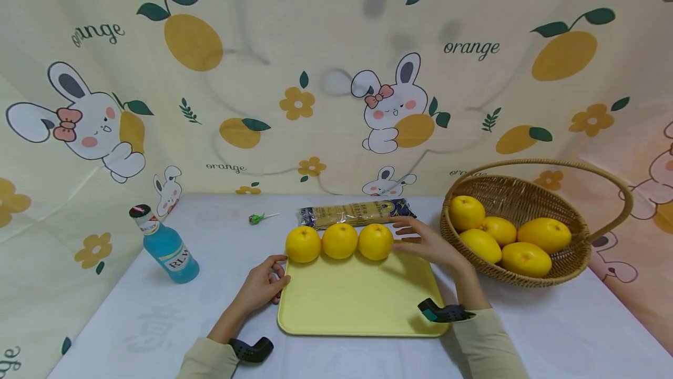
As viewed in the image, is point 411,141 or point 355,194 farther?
point 355,194

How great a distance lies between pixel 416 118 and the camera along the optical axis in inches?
20.24

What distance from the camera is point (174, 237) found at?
0.451m

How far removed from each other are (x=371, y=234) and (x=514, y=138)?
0.409m

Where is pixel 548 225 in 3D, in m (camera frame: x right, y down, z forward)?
(0.424, 0.079, 0.489)

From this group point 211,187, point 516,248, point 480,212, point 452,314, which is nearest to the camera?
point 452,314

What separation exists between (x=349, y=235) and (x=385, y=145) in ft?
0.776

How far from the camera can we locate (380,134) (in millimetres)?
546

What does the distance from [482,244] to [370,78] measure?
418 millimetres

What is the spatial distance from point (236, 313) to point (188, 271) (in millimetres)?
162

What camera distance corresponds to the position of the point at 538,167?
641mm

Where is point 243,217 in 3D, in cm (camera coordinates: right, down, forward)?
(-22.7, 8.2, 65.7)

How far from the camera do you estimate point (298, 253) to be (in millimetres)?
507

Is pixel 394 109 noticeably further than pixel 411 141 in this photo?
No

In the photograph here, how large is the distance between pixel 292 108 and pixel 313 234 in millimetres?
288

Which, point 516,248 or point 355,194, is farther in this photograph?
point 355,194

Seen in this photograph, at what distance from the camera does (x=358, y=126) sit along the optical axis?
1.747 feet

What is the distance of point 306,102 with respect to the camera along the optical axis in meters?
0.495

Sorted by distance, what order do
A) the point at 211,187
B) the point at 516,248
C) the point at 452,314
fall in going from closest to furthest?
the point at 452,314 < the point at 516,248 < the point at 211,187

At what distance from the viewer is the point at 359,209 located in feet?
2.114

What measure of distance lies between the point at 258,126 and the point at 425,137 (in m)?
0.361

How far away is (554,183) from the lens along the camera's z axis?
647mm

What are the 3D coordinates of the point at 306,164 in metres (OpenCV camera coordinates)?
(-0.061, -0.070, 0.630)
